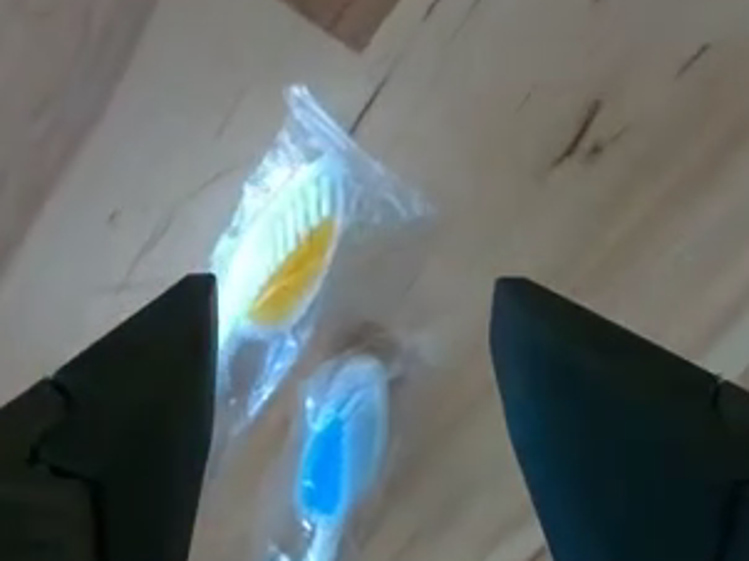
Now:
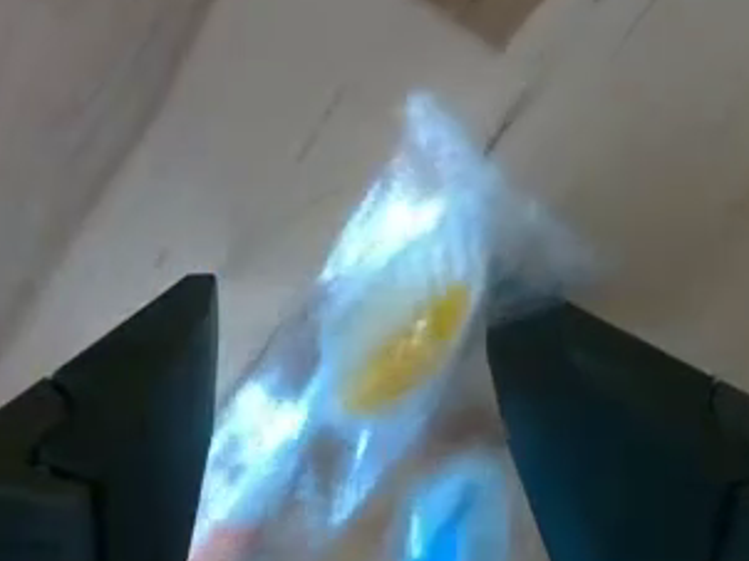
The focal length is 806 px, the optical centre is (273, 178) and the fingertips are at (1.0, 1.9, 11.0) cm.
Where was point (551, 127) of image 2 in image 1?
[396, 111]
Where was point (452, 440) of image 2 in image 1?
[335, 349]
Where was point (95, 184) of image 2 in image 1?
[60, 161]
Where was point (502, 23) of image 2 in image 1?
[359, 34]
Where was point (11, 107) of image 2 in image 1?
out of view
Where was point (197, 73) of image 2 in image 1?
[136, 73]
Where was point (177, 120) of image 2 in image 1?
[122, 109]
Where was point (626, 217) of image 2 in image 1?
[452, 176]
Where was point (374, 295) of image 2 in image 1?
[271, 238]
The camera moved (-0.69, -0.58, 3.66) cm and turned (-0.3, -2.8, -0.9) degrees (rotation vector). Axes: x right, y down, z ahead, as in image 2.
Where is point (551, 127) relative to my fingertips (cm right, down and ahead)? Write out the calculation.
Match in image 1: (396, 111)
Lens distortion: small
With the camera's turn undone = (396, 111) rotated by (0.3, 2.8, 0.9) degrees = (438, 108)
Disparity in x = 438 - 551 = -113 px
Pixels from centre = 438 - 273 = 165 px
Depth = (focal length * move right - pixels from centre * move ahead) / disparity = (806 * (-0.69) - 165 * 3.66) / (-113) = (-556.14 - 603.9) / (-113) = -1160.04 / (-113) = 10.3 cm
Right of the camera = (x - centre x) * depth / focal length = (551 - 273) * 10.3 / 806 = 3.6 cm
Down from the camera = (y - centre y) * depth / focal length = (127 - 178) * 10.3 / 806 = -0.7 cm
From the fingertips = (right, down, depth) - fingertips = (3.6, -0.7, 10.3) - (1.0, 1.9, 11.0) = (2.6, -2.6, -0.7) cm
Between the fingers? no
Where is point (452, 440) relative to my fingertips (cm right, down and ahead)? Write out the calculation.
Match in image 1: (335, 349)
Lens distortion: small
With the camera's turn undone = (335, 349) rotated by (0.3, 2.8, 0.9) degrees = (372, 347)
Disparity in y = 347 - 440 = -93 px
Pixels from centre = 347 - 178 = 169 px
Depth = (focal length * move down - pixels from centre * move ahead) / disparity = (806 * (-0.58) - 169 * 3.66) / (-93) = (-467.48 - 618.54) / (-93) = -1086.02 / (-93) = 11.7 cm
Right of the camera = (x - centre x) * depth / focal length = (452 - 273) * 11.7 / 806 = 2.6 cm
Down from the camera = (y - centre y) * depth / focal length = (440 - 178) * 11.7 / 806 = 3.8 cm
From the fingertips = (right, down, depth) - fingertips = (2.6, 3.8, 11.7) - (1.0, 1.9, 11.0) = (1.6, 1.9, 0.7) cm
Between the fingers? no
